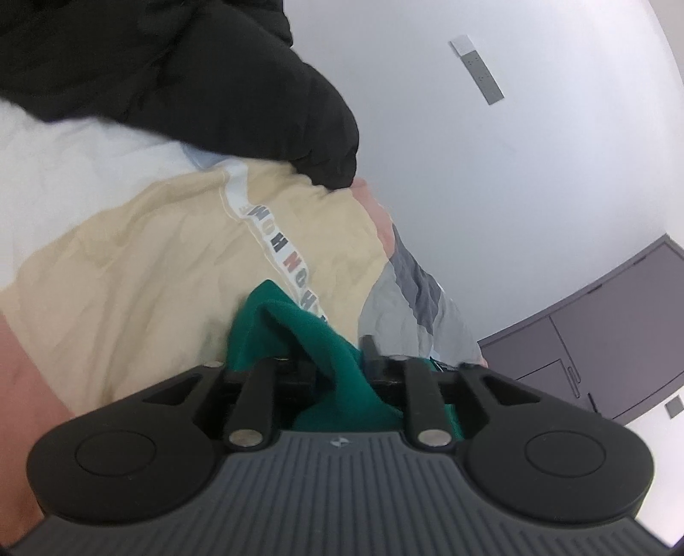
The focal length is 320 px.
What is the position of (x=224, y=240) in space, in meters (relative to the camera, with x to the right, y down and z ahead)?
(-0.085, -0.021, 0.219)

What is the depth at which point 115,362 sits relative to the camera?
11.3 centimetres

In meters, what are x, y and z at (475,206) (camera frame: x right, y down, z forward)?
(0.603, -0.291, 1.357)

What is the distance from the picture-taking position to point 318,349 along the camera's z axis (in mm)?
109

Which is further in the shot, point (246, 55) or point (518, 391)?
point (246, 55)

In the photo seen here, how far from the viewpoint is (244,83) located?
0.239 metres

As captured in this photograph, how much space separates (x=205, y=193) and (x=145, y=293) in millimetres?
107

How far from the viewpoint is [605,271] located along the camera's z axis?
1.412 meters

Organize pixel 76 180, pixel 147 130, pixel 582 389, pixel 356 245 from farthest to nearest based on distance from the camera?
pixel 582 389
pixel 356 245
pixel 147 130
pixel 76 180

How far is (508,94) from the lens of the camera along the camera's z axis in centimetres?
107.8

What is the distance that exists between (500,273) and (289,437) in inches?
65.67

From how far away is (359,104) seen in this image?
1.192m

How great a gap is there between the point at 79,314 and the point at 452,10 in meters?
1.469

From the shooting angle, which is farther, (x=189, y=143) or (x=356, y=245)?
(x=356, y=245)

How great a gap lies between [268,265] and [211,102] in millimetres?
148

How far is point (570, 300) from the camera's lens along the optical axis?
1516 mm

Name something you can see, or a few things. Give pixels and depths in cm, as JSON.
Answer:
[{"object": "white printed strip", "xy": [282, 252], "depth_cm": 27.0}, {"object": "beige patchwork quilt", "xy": [150, 274], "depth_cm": 15.0}]

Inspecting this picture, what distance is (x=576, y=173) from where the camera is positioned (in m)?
1.193
